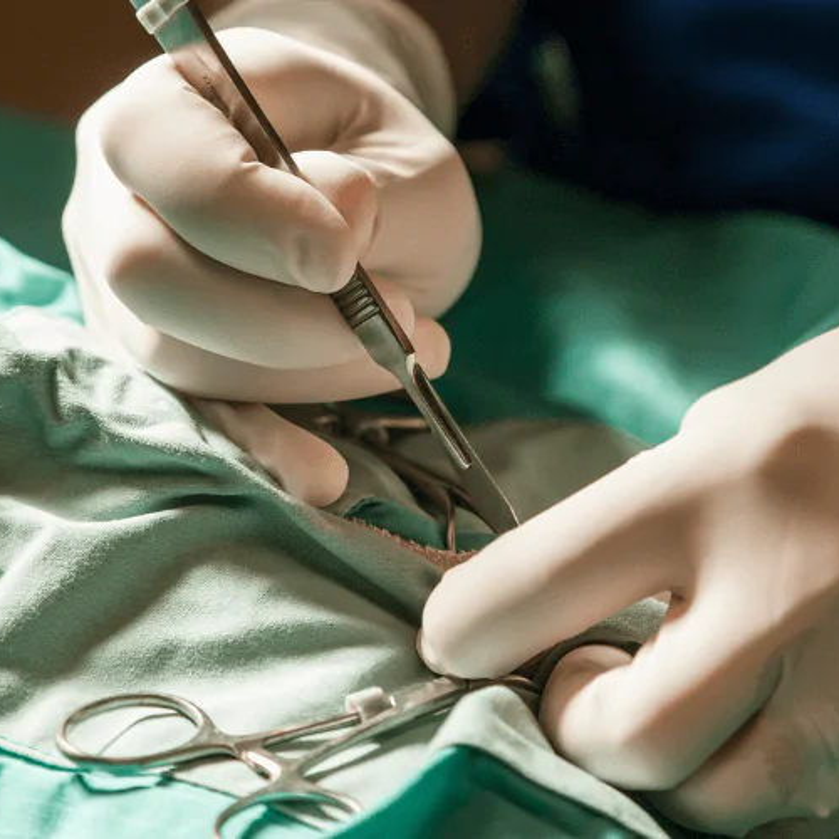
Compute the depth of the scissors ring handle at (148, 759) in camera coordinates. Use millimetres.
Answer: 323 millimetres
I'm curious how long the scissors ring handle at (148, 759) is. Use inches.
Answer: 1.4 inches
